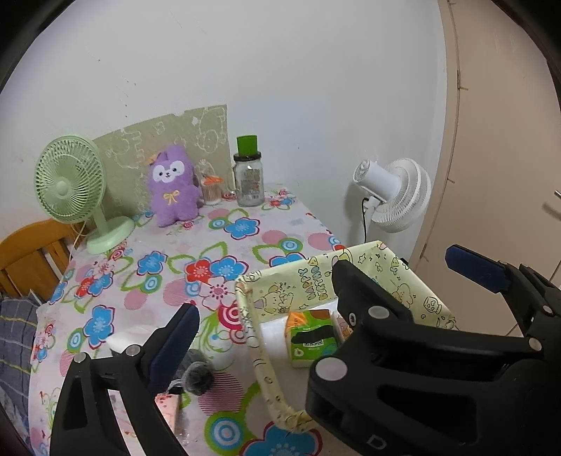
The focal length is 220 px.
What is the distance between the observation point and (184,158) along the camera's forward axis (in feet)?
1.688

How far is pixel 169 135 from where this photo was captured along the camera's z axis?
0.504 metres

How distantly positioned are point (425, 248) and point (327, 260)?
119.6 centimetres

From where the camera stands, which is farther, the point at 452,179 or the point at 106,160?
the point at 452,179

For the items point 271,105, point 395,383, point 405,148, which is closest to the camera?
point 395,383

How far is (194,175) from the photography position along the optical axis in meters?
0.545

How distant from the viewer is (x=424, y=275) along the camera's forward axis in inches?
46.03

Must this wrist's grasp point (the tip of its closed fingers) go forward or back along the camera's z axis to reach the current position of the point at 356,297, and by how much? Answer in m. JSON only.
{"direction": "back", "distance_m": 0.050}

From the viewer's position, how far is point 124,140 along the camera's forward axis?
44.9 cm

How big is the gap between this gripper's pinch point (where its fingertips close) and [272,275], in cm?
10.1

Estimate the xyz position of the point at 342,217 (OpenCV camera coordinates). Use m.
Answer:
(0.254, -0.119, 0.902)

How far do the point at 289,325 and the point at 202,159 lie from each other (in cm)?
54.7

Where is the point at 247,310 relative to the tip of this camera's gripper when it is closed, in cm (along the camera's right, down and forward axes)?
(-3.2, 2.5, 5.8)

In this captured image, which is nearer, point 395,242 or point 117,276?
point 117,276

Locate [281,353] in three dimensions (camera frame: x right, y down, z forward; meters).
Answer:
(-0.002, 0.131, 0.240)

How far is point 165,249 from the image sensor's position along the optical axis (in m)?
0.428

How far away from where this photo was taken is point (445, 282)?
1.005 meters

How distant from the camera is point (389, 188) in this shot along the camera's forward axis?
2.139 ft

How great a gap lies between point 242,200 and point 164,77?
0.445m

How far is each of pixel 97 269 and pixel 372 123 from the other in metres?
1.000

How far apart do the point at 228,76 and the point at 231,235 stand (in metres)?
0.460

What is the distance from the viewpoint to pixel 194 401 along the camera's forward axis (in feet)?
0.622

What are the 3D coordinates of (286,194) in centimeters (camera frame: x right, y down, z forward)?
(1.1, -15.0, 63.2)

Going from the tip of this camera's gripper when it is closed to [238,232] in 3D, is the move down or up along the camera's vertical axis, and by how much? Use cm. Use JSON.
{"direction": "up", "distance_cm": 6.2}

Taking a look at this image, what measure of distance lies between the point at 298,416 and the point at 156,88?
0.721 meters

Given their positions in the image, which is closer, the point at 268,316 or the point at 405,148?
the point at 268,316

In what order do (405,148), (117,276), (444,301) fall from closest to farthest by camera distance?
(117,276) < (405,148) < (444,301)
